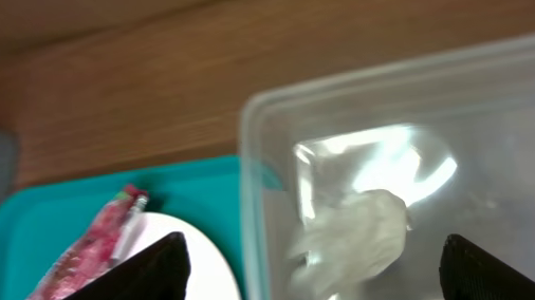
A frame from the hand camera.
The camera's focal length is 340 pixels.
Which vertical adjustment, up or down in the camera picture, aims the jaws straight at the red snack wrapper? down
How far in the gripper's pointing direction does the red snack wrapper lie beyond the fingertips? 0.145 metres
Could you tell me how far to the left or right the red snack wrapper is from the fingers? left by 0.201 metres
